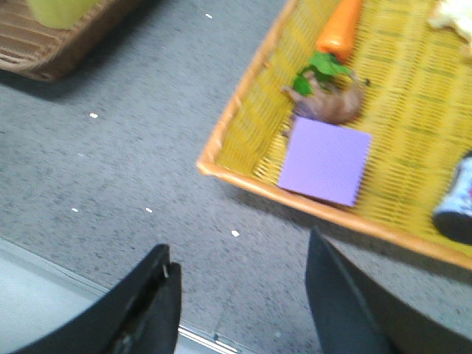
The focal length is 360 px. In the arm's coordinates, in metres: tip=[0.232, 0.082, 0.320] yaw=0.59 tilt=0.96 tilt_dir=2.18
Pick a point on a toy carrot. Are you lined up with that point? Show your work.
Toy carrot: at (341, 30)
Going straight down, the gripper lands: below the image
Error right in the image ≈ 0.115 m
Error up in the image ≈ 0.321 m
Image right, in the arm's axes = (cos(yaw), sin(yaw)) = (cos(0.59), sin(0.59)) = (0.831, 0.556)
Image up, in the arm's axes = (-sin(yaw), cos(yaw)) = (-0.556, 0.831)
Move = error right × image right + error up × image up = 0.115 × (0.831, 0.556) + 0.321 × (-0.556, 0.831) = (-0.083, 0.331) m
New position = tip + move = (0.232, 0.082) + (-0.083, 0.331) = (0.149, 0.413) m
Length of the move = √((-0.083)² + 0.331²) = 0.341 m
Lined up (within 0.02 m)? 0.341 ≥ 0.02, so no
